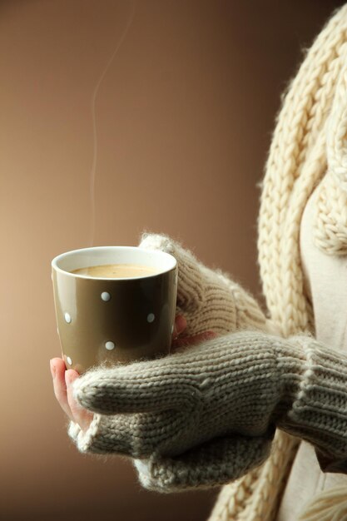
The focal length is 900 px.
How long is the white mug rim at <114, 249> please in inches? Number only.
3
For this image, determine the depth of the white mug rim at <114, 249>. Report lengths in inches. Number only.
26
